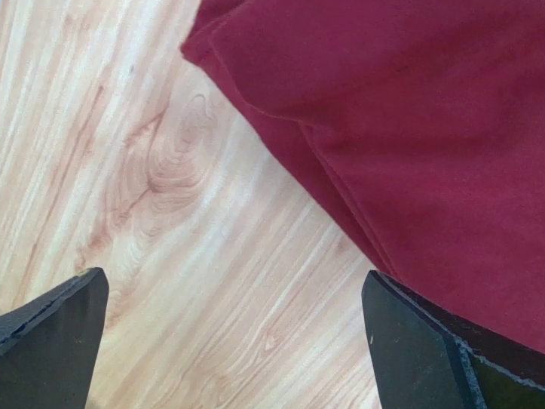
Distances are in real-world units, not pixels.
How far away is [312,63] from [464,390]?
0.421 feet

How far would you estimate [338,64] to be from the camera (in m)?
0.180

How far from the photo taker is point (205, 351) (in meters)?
0.289

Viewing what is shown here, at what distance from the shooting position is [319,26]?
177mm

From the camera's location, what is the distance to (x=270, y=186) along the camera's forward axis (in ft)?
0.834

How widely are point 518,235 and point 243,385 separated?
0.571ft

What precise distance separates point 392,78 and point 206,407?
22.3 centimetres

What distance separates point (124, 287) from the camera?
304 millimetres

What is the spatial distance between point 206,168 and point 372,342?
0.505 ft

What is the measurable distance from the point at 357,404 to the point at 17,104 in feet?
0.904

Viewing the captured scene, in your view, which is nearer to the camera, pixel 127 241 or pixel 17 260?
pixel 127 241

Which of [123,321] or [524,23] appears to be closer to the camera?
[524,23]

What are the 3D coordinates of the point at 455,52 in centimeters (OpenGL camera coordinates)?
(6.3, 5.2, -17.5)

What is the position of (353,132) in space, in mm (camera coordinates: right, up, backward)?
(31, 28, -196)

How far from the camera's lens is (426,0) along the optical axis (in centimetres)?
16.8

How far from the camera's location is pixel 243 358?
28.0cm

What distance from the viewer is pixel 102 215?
0.980ft

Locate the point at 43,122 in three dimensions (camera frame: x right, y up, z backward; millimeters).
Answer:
(-146, 52, -303)

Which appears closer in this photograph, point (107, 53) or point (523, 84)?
point (523, 84)

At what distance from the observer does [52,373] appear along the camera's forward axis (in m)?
0.100

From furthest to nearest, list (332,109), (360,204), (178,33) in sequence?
(178,33) → (360,204) → (332,109)

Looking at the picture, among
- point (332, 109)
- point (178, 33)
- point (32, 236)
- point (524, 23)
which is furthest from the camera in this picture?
point (32, 236)

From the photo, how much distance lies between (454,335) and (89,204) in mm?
257
